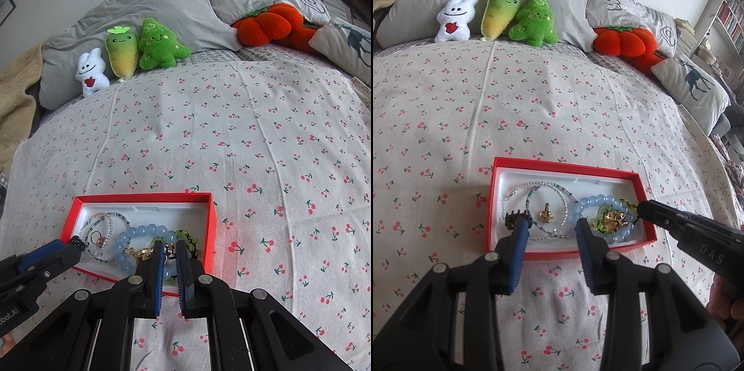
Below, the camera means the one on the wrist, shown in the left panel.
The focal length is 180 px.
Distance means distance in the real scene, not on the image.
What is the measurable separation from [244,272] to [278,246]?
0.154ft

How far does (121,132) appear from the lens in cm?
33.2

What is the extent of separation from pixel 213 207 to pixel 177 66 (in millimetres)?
506

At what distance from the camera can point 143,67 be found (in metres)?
0.472

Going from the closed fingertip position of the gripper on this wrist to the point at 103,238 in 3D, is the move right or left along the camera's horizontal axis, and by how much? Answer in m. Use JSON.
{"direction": "left", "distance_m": 0.085}

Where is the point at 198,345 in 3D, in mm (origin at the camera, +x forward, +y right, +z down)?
(122, 18, 160)

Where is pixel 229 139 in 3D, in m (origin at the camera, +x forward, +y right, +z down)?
(0.261, 0.069, -0.072)

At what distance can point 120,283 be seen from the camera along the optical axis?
69 mm

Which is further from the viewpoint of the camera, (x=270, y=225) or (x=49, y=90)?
(x=49, y=90)

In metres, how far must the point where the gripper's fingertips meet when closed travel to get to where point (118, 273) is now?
0.072

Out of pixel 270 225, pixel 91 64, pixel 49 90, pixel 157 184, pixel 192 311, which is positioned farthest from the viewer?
pixel 49 90

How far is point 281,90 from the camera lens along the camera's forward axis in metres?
0.282

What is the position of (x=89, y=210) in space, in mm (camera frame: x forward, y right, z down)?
(206, -126, 31)

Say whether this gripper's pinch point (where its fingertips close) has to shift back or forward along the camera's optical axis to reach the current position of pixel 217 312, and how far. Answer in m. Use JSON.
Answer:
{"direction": "back", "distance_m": 0.070}

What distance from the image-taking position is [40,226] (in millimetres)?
253

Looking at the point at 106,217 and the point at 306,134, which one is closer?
the point at 106,217

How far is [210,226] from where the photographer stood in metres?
0.150

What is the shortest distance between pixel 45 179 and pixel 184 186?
13.83 inches

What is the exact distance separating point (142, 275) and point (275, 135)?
10.56 inches

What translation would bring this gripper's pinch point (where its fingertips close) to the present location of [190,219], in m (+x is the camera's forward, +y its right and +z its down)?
(0.038, 0.015, -0.015)

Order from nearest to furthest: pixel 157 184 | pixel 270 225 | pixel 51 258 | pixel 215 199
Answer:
1. pixel 51 258
2. pixel 270 225
3. pixel 215 199
4. pixel 157 184

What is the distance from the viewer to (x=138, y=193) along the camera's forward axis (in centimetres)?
17.7

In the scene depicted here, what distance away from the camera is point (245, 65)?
33.7 cm

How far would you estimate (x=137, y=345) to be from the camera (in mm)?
130

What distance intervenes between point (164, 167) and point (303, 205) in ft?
0.638

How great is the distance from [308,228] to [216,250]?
112 millimetres

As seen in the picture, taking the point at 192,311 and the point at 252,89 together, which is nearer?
the point at 192,311
